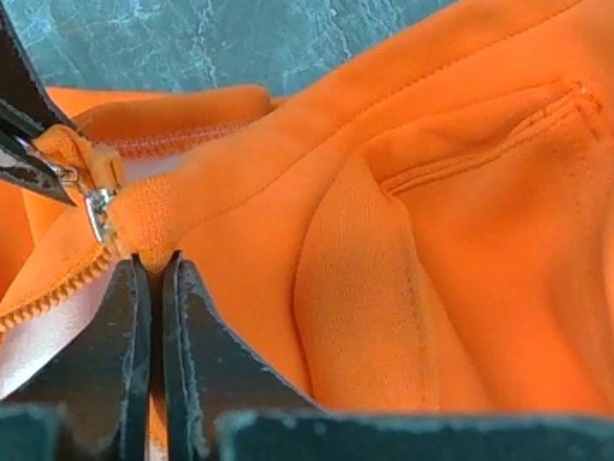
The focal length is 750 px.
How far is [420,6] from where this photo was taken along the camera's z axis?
0.28m

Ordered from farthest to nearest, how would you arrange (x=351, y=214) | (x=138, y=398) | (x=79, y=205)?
(x=351, y=214) → (x=79, y=205) → (x=138, y=398)

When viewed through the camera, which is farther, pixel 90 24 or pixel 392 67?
pixel 90 24

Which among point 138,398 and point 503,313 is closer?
point 138,398

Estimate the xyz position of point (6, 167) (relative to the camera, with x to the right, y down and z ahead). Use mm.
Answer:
(-64, -13, 149)

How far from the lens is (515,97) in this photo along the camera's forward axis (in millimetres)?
220

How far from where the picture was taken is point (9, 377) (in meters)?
0.18

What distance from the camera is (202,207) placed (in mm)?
171

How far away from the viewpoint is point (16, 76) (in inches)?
5.40

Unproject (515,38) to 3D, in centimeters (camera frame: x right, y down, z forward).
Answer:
(5.6, -5.3, 21.6)

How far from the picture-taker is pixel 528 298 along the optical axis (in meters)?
0.24

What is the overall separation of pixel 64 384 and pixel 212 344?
22 mm

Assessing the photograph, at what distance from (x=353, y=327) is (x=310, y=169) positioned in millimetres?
48

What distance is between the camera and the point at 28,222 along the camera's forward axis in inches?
9.24

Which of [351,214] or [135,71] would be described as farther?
[135,71]

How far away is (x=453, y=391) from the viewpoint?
188 mm

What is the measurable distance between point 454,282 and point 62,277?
124 mm

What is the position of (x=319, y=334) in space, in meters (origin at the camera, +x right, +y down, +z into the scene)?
(0.002, 0.024, 0.182)

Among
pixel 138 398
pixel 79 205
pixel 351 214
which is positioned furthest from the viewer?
pixel 351 214

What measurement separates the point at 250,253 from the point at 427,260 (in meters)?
0.08

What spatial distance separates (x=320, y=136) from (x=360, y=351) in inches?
2.71

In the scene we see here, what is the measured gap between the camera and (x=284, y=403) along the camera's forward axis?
3.22 inches

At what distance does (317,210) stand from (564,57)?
3.04 inches
